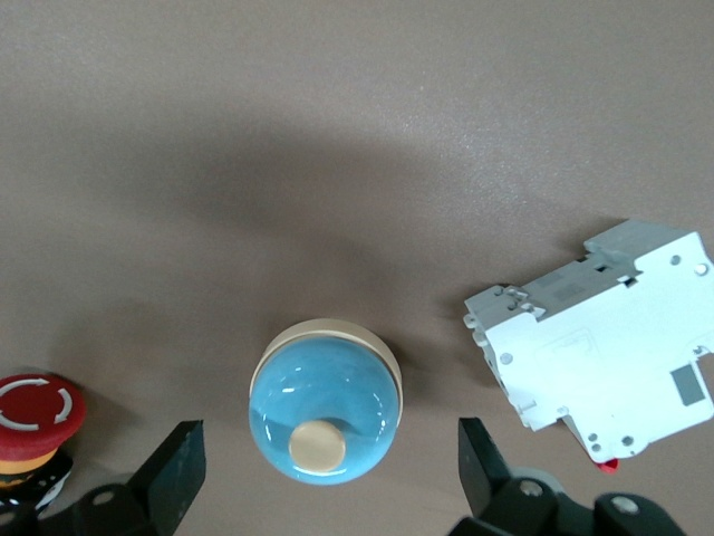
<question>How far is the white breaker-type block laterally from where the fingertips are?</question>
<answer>Right 8.9 cm.</answer>
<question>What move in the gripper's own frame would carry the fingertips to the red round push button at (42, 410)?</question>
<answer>Left 11.7 cm, up 0.2 cm, forward 1.0 cm.</answer>
